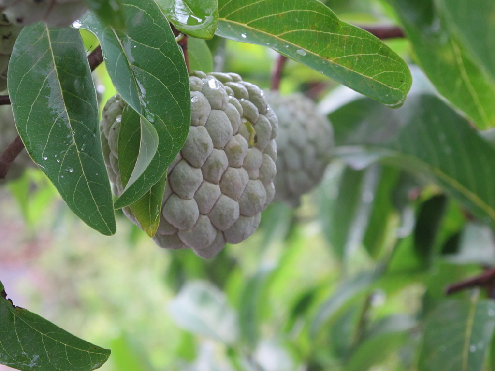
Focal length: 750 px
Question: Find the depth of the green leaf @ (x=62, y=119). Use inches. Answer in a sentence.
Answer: The green leaf @ (x=62, y=119) sits about 11.2 inches away.

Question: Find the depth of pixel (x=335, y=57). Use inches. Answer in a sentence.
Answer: Pixel (x=335, y=57) sits about 12.2 inches away.

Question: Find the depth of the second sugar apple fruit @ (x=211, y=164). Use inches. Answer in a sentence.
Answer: The second sugar apple fruit @ (x=211, y=164) sits about 12.0 inches away.

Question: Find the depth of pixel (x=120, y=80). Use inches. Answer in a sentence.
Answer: Pixel (x=120, y=80) sits about 10.8 inches away.

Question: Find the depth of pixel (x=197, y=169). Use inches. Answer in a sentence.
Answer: Pixel (x=197, y=169) sits about 11.9 inches away.

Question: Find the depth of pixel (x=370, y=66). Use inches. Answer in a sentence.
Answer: Pixel (x=370, y=66) sits about 12.1 inches away.

